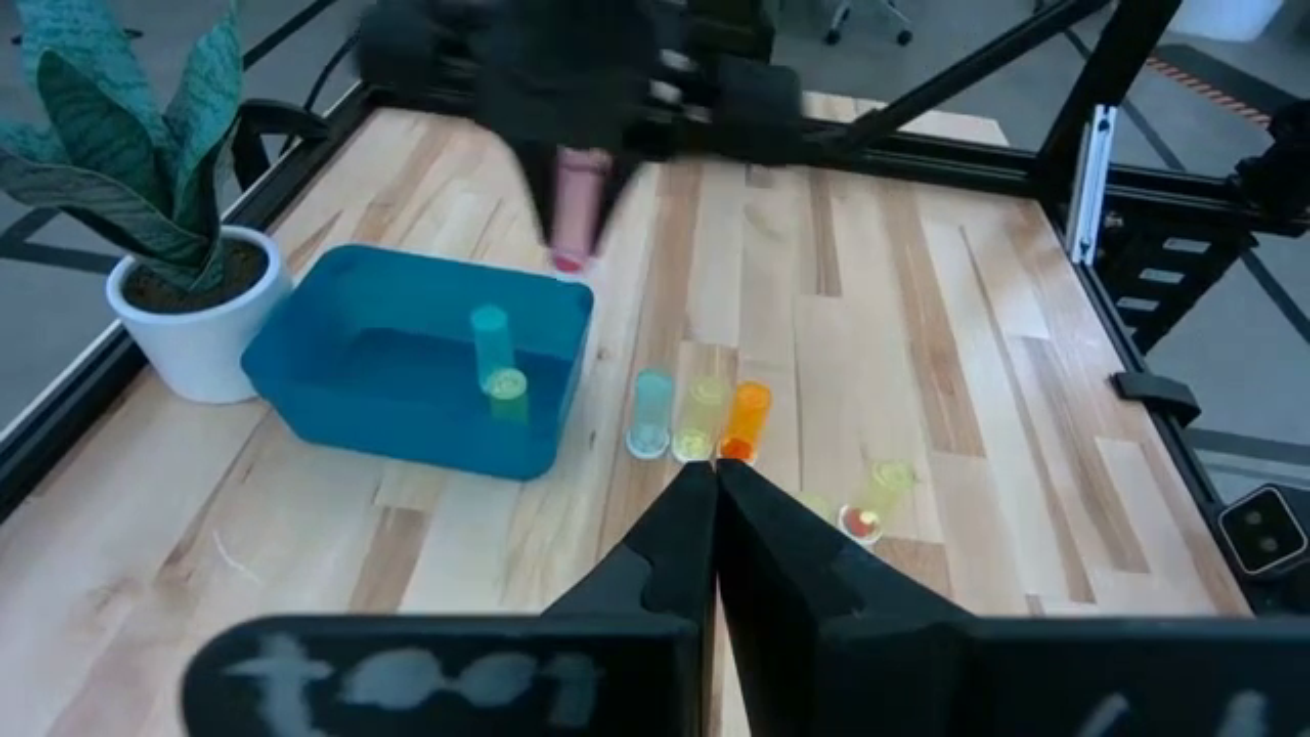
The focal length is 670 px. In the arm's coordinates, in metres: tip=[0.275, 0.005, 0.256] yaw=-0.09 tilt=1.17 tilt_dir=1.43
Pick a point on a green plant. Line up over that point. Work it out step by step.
Green plant: at (125, 164)
Spot straight below the gripper: below the picture
Gap right in the picture: about -0.275 m
Gap up in the picture: about 0.253 m
Picture right, in the arm's axes = (cos(yaw), sin(yaw)) = (cos(-0.09), sin(-0.09)) = (0.996, -0.090)
Picture up, in the arm's axes = (-sin(yaw), cos(yaw)) = (0.090, 0.996)
Move = gap right * picture right + gap up * picture up = -0.275 * (0.996, -0.090) + 0.253 * (0.090, 0.996) = (-0.251, 0.277) m
New position = tip + move = (0.275, 0.005) + (-0.251, 0.277) = (0.024, 0.282) m
Distance to move = sqrt((-0.251)^2 + 0.277^2) = 0.374 m
Lined up before moving (within 0.02 m)? 0.374 >= 0.02, so no
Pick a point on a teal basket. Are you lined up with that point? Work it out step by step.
Teal basket: at (361, 359)
Spot straight below the gripper: below the picture
Gap right in the picture: about -0.192 m
Gap up in the picture: about 0.278 m
Picture right, in the arm's axes = (cos(yaw), sin(yaw)) = (cos(-0.09), sin(-0.09)) = (0.996, -0.090)
Picture up, in the arm's axes = (-sin(yaw), cos(yaw)) = (0.090, 0.996)
Move = gap right * picture right + gap up * picture up = -0.192 * (0.996, -0.090) + 0.278 * (0.090, 0.996) = (-0.166, 0.294) m
New position = tip + move = (0.275, 0.005) + (-0.166, 0.294) = (0.109, 0.299) m
Distance to move = sqrt((-0.166)^2 + 0.294^2) = 0.338 m
Lined up (within 0.02 m)? 0.338 >= 0.02, so no
